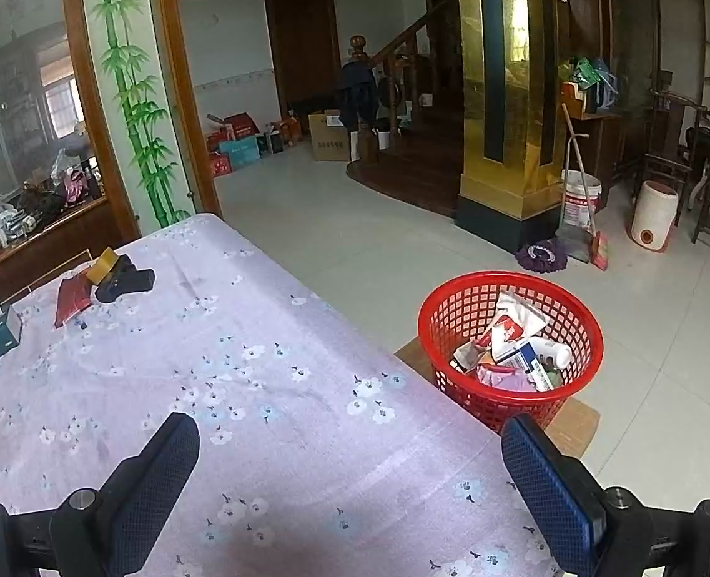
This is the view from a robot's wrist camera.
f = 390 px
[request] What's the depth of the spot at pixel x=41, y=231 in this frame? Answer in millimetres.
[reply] 722 millimetres
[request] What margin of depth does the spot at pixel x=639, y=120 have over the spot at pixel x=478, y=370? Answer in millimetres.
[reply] 2342 millimetres
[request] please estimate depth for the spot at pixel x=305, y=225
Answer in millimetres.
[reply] 2489 millimetres
